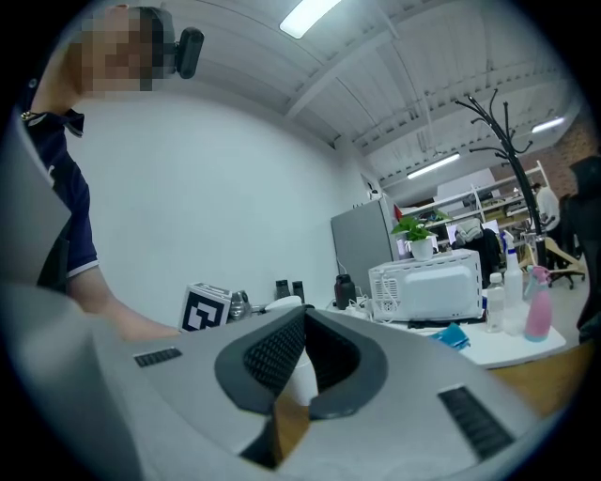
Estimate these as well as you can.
<question>How far does the camera sit from the surface at column 388, row 277? Tell me briefly.</question>
<answer>That's 53.2 centimetres.</answer>
<question>checking depth order, the surface at column 430, row 197 or the surface at column 317, row 168 nearer the camera? Tell me briefly.</question>
<answer>The surface at column 317, row 168, it seems.</answer>
<question>which of the surface at column 268, row 230 and the surface at column 433, row 215 does the camera see from farther away
Tell me briefly.</question>
<answer>Farther: the surface at column 433, row 215</answer>
<question>How far off is the surface at column 300, row 245 from whoever took this picture? Tell me briefly.</question>
<answer>Close to 103.9 centimetres.</answer>
<question>Estimate how far the surface at column 300, row 245 lies from the surface at column 388, row 277 in the physical scene. Tell me briefly.</question>
<answer>Around 63.8 centimetres, point to point.</answer>
<question>The surface at column 191, row 312 — depth? Tell me briefly.</question>
<answer>Approximately 13.5 centimetres.</answer>
